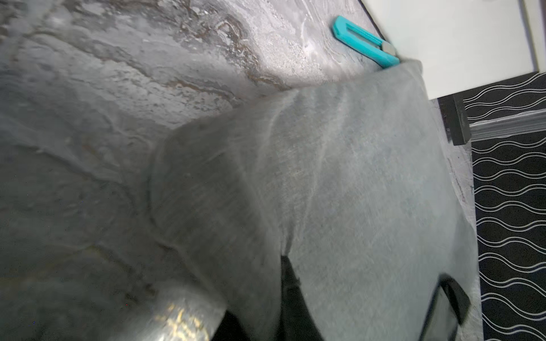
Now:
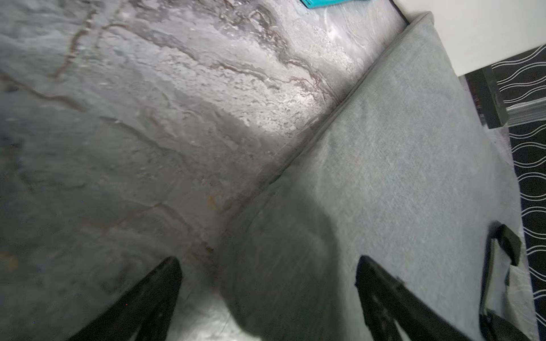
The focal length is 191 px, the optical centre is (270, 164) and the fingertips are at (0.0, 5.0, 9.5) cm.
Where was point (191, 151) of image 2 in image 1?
[136, 182]
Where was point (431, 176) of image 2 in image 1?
[392, 188]
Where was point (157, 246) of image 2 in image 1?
[87, 295]
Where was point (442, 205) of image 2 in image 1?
[398, 223]
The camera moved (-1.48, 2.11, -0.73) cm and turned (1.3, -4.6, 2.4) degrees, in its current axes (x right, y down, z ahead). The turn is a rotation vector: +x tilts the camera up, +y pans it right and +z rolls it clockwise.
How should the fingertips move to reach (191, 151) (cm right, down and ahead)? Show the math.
In image 1: (136, 182)
Lens distortion: small
Corrected for the turn = (136, 182) rotated by (-1.3, 4.6, -2.4) degrees = (158, 190)
Parallax in y = 190 - 151 = 39 px
Pixels from centre = 190 - 164 = 26 px
Depth = (focal length * move down - pixels from centre * move ahead) / parallax = (191 * 2.11 - 26 * (-0.73)) / 39 = (403.01 - (-18.98)) / 39 = 421.99 / 39 = 10.8 cm
Right of the camera = (x - centre x) * depth / focal length = (191 - 270) * 10.8 / 191 = -4.5 cm
Down from the camera = (y - centre y) * depth / focal length = (151 - 164) * 10.8 / 191 = -0.7 cm
From the fingertips = (right, down, depth) - fingertips = (-4.5, -0.7, 10.8) - (0.0, 5.0, 9.5) = (-4.5, -5.7, 1.3) cm
Between the fingers? no
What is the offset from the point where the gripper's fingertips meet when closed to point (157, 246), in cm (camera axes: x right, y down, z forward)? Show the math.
In image 1: (87, 295)
Lens distortion: small
Corrected for the turn = (87, 295) rotated by (-1.3, 4.6, -2.4) degrees = (117, 299)
Parallax in y = 299 - 246 = 53 px
Pixels from centre = 299 - 164 = 135 px
Depth = (focal length * move down - pixels from centre * move ahead) / parallax = (191 * 2.11 - 135 * (-0.73)) / 53 = (403.01 - (-98.55)) / 53 = 501.56 / 53 = 9.5 cm
Right of the camera ≈ -5.6 cm
Down from the camera ≈ 3.8 cm
From the fingertips = (right, down, depth) - fingertips = (-5.6, 3.8, 9.5) - (0.0, 5.0, 9.5) = (-5.6, -1.2, 0.0) cm
Between the fingers? no
